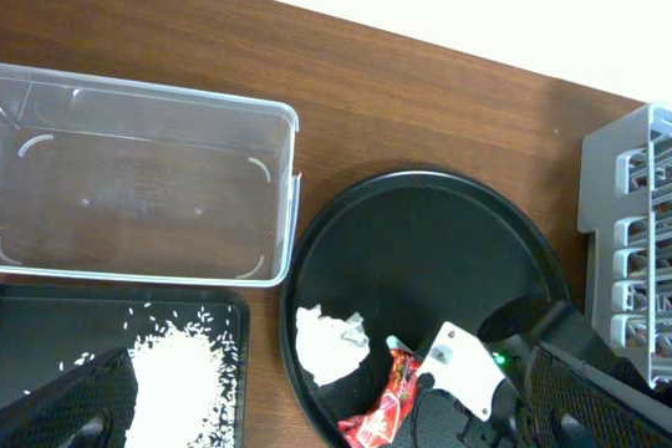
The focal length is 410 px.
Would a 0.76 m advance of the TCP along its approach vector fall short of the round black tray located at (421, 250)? No
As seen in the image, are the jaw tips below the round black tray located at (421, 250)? Yes.
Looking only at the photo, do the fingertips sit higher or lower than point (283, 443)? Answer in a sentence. In the photo, the fingertips appear higher than point (283, 443).
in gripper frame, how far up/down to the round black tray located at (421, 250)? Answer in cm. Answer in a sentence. In the gripper frame, the vertical correction needed to align with the round black tray located at (421, 250) is 17.8 cm down.
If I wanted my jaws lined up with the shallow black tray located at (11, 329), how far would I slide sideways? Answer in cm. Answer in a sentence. The left/right gap between the gripper fingers and the shallow black tray located at (11, 329) measures 31.6 cm left.
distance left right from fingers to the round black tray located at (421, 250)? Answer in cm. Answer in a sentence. Measured left/right from the fingertips, the round black tray located at (421, 250) sits 10.3 cm right.
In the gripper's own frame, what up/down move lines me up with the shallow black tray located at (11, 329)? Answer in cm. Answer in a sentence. In the gripper's own frame, the vertical correction needed to align with the shallow black tray located at (11, 329) is 19.0 cm down.
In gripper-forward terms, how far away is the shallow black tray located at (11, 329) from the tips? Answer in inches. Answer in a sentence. To be level with the shallow black tray located at (11, 329), the gripper must still advance 9.1 in.
